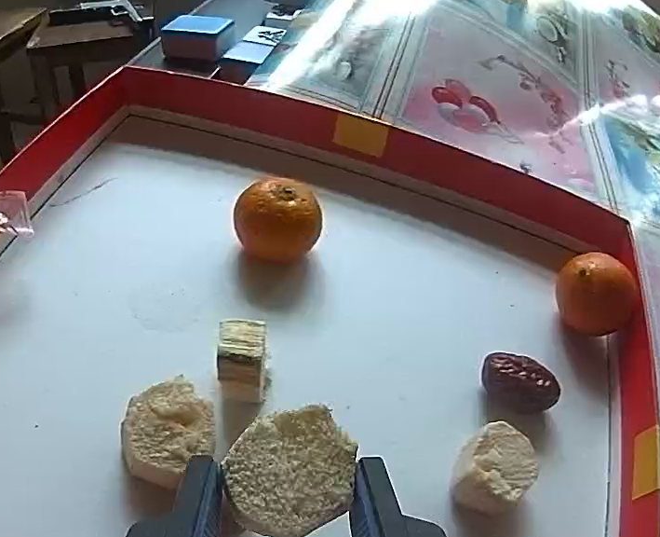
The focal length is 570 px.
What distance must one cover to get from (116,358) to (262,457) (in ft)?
0.294

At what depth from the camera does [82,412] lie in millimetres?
167

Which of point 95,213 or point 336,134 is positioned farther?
point 336,134

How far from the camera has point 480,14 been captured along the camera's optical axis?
15.42 inches

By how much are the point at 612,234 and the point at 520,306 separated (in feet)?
0.224

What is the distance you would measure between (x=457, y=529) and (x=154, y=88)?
240mm

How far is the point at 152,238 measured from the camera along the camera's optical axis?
0.223 metres

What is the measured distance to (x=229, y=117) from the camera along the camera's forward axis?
0.899 feet

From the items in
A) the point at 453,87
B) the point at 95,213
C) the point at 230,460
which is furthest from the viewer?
the point at 453,87

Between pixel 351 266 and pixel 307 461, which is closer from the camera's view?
pixel 307 461

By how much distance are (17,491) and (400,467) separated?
121 millimetres

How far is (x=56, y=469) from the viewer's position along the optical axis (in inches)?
5.99

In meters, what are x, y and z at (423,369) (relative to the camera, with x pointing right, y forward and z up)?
(0.033, 0.201, -0.035)

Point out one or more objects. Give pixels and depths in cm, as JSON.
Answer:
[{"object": "red tray", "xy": [644, 383], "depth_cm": 18.8}]

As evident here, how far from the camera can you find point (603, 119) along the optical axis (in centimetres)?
39.1

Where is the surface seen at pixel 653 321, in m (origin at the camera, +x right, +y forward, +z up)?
(0.160, 0.249, -0.021)

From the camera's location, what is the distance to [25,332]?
0.184 meters

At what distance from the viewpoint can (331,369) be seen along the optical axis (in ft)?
0.635
